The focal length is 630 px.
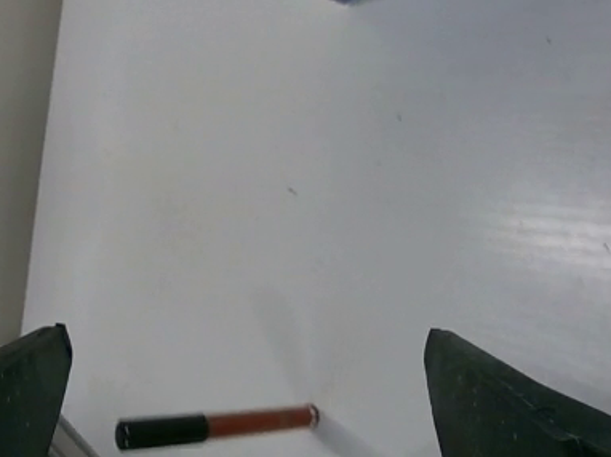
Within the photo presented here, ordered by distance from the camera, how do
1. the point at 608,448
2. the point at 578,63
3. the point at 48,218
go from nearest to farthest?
the point at 608,448 → the point at 578,63 → the point at 48,218

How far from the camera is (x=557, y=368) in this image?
22.3 cm

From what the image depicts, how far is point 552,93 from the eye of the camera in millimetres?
238

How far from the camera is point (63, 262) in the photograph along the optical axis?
0.610 meters

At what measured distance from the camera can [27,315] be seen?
26.89 inches

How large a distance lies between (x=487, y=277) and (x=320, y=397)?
0.110 metres

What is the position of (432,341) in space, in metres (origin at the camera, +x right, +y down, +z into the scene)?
(0.029, 0.026, 0.147)

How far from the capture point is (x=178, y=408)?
41.3 centimetres

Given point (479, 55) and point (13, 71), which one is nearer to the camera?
point (479, 55)

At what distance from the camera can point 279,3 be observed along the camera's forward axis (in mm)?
377

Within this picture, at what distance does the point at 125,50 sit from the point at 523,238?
418 millimetres

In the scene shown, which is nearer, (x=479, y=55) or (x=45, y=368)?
(x=45, y=368)

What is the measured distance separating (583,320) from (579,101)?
0.254ft

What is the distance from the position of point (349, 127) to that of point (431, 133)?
52 mm

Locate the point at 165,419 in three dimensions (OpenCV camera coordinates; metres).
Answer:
(-0.059, 0.081, 0.259)

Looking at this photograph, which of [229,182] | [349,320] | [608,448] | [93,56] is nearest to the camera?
[608,448]

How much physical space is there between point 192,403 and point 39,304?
335 mm

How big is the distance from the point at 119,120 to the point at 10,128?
0.795 ft

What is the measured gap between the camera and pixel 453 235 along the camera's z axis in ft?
0.864

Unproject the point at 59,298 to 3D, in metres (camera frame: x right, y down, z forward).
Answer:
(-0.245, 0.069, 0.608)

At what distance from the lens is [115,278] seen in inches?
20.11

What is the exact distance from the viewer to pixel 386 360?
0.927 ft

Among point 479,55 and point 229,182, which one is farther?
point 229,182
